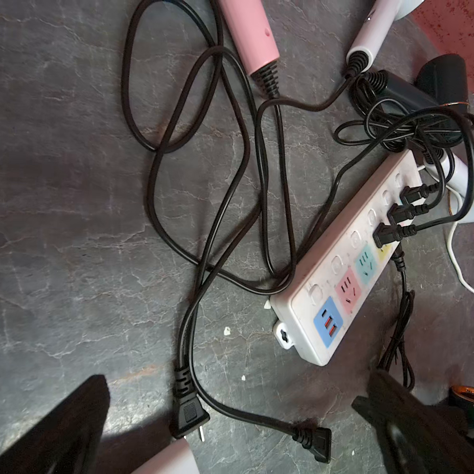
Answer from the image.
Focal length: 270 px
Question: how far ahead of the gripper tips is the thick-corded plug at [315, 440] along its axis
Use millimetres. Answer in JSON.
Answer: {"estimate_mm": 86}

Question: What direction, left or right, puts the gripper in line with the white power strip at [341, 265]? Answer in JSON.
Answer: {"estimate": "right"}

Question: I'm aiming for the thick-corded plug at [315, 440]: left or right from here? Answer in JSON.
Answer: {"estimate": "right"}

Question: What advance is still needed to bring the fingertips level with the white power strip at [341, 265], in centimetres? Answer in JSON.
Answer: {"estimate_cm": 16.6}

